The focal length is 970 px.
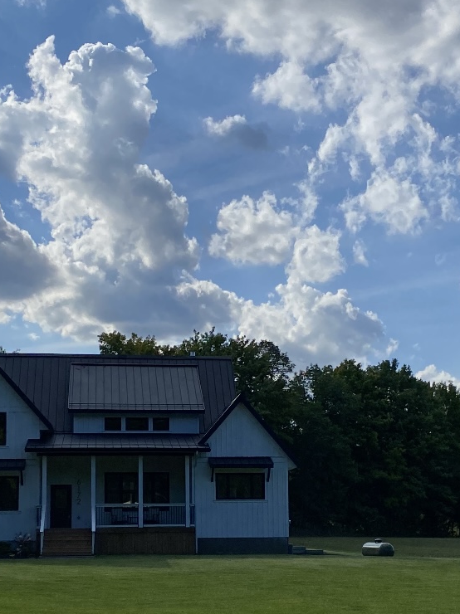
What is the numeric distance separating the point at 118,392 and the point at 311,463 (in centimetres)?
2276

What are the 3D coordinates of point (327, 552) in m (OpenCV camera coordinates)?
(4.32, 10.87, 41.71)

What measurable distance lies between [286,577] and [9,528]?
17.3 metres

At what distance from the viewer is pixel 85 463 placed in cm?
4385

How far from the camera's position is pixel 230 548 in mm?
42250

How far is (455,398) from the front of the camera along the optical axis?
258ft

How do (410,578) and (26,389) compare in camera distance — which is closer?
(410,578)

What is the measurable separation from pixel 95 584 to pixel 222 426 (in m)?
17.6

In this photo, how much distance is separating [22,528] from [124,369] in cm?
940

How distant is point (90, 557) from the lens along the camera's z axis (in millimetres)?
37759

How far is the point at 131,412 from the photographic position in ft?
146

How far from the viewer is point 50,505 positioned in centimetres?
4317

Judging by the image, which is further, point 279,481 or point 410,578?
point 279,481

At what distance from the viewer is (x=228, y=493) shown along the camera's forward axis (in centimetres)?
4315

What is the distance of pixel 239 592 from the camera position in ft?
80.0

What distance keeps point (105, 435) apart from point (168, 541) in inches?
250

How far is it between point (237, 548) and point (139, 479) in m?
5.35

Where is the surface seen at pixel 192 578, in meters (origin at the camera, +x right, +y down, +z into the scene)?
(-1.14, 8.13, 28.12)

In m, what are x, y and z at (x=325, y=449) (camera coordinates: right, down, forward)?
(6.40, 9.63, 64.33)

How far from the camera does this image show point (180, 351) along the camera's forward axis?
7056cm
